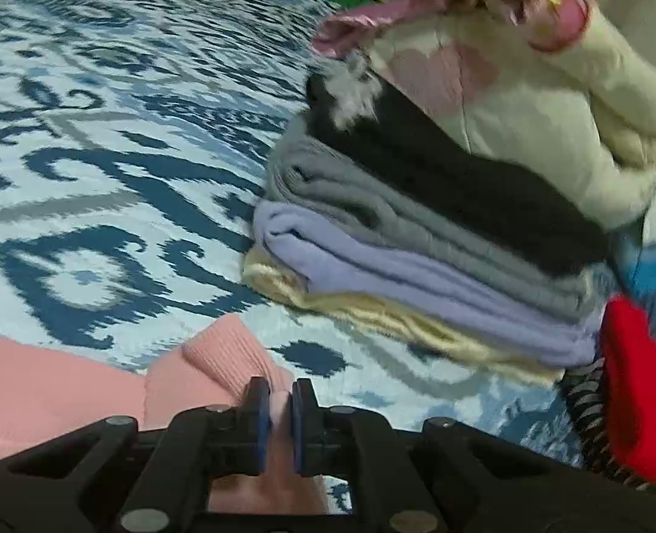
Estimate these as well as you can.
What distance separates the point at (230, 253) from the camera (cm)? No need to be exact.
27 centimetres
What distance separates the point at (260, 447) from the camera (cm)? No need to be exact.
10 centimetres
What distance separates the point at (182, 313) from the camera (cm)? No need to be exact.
22 centimetres
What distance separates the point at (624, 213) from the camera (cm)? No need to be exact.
66 centimetres
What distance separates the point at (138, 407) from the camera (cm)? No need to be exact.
16 centimetres
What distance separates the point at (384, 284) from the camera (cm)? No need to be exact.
26 centimetres
